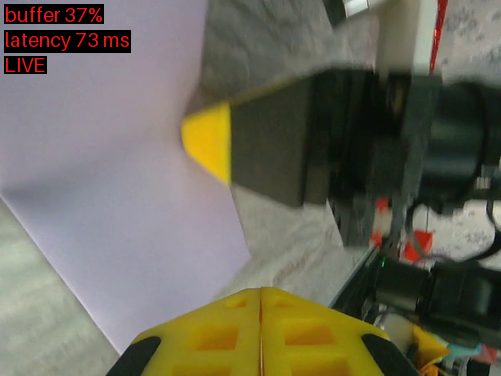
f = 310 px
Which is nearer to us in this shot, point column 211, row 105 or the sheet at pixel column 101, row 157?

the sheet at pixel column 101, row 157

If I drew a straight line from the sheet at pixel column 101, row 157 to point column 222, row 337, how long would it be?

roughly 3.8 in

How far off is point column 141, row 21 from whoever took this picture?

roughly 5.3 in

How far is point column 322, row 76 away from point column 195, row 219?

roughly 4.0 in

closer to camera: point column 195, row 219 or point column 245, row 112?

point column 245, row 112

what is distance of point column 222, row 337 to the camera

roughly 2.8 in

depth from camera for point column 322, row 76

roughly 4.7 in

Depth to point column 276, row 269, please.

roughly 9.7 in

